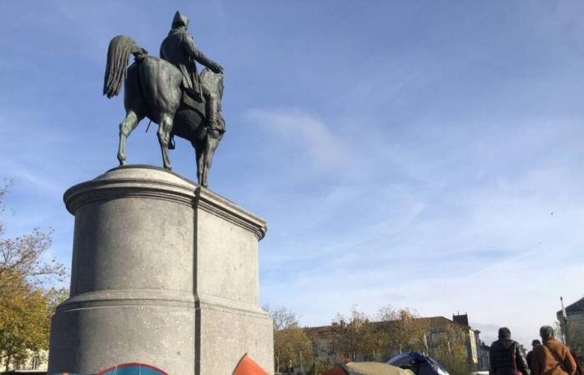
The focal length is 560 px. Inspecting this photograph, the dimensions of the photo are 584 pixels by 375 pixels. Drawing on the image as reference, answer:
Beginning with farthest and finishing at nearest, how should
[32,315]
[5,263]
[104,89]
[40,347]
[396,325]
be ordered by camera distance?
[396,325]
[40,347]
[32,315]
[5,263]
[104,89]

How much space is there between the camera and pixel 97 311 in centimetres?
602

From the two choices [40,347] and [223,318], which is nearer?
[223,318]

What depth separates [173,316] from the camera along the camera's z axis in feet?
20.4

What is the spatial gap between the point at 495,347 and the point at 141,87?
647cm

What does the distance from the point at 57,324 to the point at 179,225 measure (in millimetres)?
1748

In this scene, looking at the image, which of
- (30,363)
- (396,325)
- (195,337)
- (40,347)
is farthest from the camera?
(396,325)

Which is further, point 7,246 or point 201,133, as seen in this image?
point 7,246

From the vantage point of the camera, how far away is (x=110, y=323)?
19.6ft

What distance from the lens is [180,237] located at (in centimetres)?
680

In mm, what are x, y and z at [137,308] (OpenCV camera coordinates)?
(-1672, 1311, 6059)

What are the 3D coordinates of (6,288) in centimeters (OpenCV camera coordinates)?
(-1334, 473, 2619)

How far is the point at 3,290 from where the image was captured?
2612 cm

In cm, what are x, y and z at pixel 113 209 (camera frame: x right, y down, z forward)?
(-209, 26, 658)

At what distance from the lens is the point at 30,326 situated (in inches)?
1412

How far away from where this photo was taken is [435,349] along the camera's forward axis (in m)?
57.9

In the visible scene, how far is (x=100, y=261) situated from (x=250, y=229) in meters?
2.55

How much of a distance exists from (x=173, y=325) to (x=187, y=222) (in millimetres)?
1323

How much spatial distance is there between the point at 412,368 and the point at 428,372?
0.93ft

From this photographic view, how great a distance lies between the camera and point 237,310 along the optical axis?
730 cm

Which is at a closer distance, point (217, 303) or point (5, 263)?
point (217, 303)

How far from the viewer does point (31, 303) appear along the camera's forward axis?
30922 millimetres

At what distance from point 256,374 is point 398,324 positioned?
7549cm
